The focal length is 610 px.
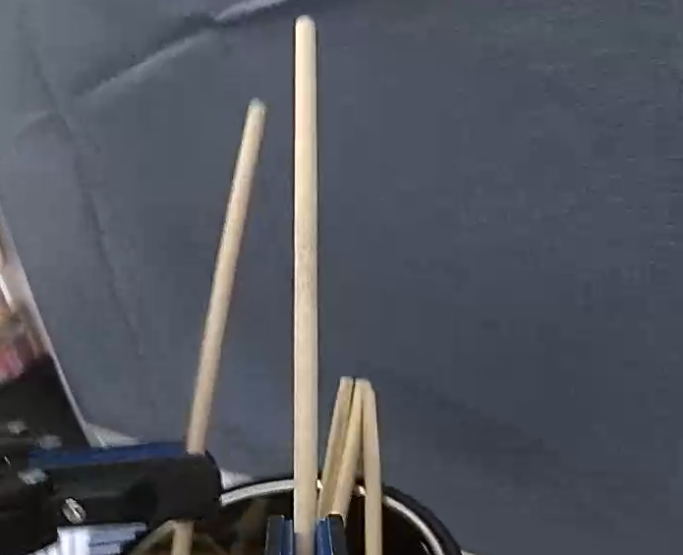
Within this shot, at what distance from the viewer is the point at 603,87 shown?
0.20 meters

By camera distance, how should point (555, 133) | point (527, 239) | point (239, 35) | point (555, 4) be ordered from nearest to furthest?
1. point (555, 4)
2. point (555, 133)
3. point (527, 239)
4. point (239, 35)

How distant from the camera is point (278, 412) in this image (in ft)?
1.24

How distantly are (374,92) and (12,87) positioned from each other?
348 millimetres

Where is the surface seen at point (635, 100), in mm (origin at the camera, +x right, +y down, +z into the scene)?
(103, -66, 190)

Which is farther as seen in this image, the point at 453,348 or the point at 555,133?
the point at 453,348

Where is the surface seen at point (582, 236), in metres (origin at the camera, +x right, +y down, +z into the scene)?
(0.093, -0.018, 0.222)

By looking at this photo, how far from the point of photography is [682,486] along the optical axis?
0.23m

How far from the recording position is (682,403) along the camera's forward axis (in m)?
0.22

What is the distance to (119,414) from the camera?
535 millimetres

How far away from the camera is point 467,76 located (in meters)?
0.23

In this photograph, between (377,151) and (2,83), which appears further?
(2,83)

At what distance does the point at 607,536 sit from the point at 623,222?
6.23 inches

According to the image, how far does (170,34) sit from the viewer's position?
308mm

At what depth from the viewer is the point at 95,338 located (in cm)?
50.2

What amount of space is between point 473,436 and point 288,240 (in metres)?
0.14

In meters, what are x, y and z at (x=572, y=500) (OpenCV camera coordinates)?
(0.116, 0.105, 0.267)

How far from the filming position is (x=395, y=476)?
0.34 metres

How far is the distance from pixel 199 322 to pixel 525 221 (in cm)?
23.7

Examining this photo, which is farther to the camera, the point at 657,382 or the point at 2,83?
the point at 2,83

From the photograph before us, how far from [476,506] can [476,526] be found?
16mm

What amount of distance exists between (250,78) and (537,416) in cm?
21.1

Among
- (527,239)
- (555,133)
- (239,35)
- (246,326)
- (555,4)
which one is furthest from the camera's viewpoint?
(246,326)
